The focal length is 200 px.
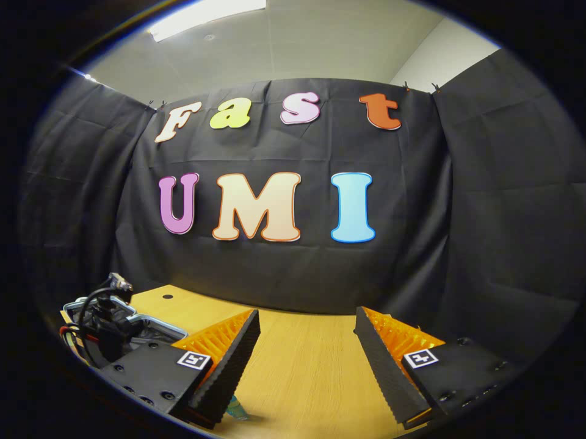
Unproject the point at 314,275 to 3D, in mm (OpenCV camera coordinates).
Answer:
(80, 252, 739)

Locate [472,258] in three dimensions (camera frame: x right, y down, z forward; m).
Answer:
(0.751, 0.183, 0.551)

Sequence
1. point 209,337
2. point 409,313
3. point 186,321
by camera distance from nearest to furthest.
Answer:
point 209,337 < point 186,321 < point 409,313

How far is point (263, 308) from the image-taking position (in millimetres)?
753

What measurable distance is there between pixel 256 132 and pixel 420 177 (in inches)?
31.59

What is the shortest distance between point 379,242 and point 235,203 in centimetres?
61.9

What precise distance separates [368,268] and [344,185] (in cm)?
39.5

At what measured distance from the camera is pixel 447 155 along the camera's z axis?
720 mm

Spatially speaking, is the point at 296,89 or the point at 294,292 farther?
the point at 296,89

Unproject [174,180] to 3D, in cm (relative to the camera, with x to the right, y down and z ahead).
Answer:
(-60.2, -22.2, 84.0)

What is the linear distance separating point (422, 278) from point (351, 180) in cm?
60.5

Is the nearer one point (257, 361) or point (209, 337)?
point (209, 337)

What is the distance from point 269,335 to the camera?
55.7 cm

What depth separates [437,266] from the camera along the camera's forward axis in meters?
0.71

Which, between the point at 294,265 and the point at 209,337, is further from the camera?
the point at 294,265

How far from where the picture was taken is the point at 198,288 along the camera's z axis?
0.81 meters

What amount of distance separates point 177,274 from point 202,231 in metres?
0.30

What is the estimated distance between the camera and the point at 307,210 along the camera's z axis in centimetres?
77.5

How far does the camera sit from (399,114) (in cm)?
77.4

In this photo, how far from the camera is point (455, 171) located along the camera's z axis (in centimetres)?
67.8

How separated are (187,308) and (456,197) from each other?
1336 millimetres

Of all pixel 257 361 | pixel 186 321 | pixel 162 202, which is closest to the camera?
pixel 257 361

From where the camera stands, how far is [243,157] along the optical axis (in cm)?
83.1
